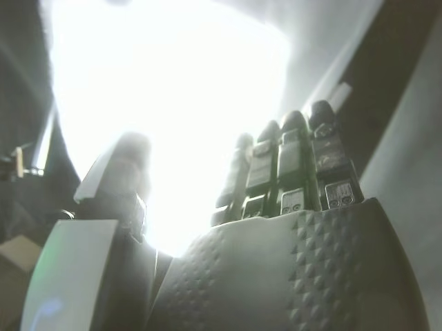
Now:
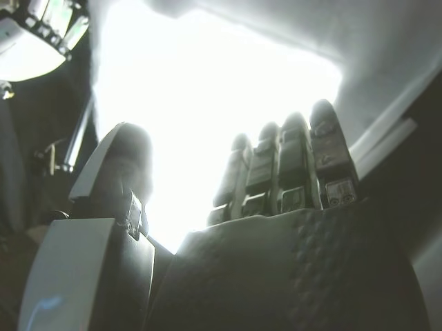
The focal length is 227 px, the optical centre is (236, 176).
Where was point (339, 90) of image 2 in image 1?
[283, 66]
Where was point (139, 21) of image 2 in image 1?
[92, 18]
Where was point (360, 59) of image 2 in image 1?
[296, 35]
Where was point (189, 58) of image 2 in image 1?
[144, 49]
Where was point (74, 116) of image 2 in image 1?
[38, 119]
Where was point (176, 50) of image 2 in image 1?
[131, 43]
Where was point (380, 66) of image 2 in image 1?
[314, 40]
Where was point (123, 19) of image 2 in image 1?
[76, 17]
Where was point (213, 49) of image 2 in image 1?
[166, 39]
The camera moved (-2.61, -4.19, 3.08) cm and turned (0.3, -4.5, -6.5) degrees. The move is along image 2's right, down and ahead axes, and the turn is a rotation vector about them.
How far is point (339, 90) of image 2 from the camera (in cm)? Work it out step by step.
In image 1: (283, 66)
Lens distortion: small
Corrected for the turn = (283, 66) rotated by (-0.3, 4.5, 6.5) degrees = (314, 72)
Shift in x = 314 − 339 = -25 px
Pixels from centre = 314 − 236 = 78 px
Depth = (focal length × move right − pixels from centre × move ahead) ÷ shift = (227 × (-2.61) − 78 × 3.08) ÷ (-25) = (-592.47 − 240.24) ÷ (-25) = -832.71 ÷ (-25) = 33.3 cm
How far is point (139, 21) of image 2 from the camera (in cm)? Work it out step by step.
In image 1: (92, 18)
Lens distortion: small
Corrected for the turn = (92, 18) rotated by (-0.3, 4.5, 6.5) degrees = (134, 13)
Shift in y = 13 − 21 = -8 px, too small to triangulate
Estimated depth ≈ 42.0 cm
